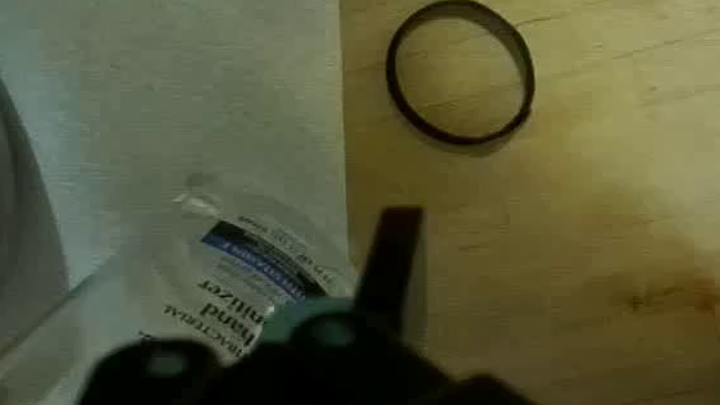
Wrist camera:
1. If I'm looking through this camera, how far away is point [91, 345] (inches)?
~13.0 in
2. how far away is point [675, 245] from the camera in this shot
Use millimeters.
~390 mm
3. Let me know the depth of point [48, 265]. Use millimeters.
~479 mm
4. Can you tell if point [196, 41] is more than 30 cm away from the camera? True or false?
true
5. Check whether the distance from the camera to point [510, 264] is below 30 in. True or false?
true
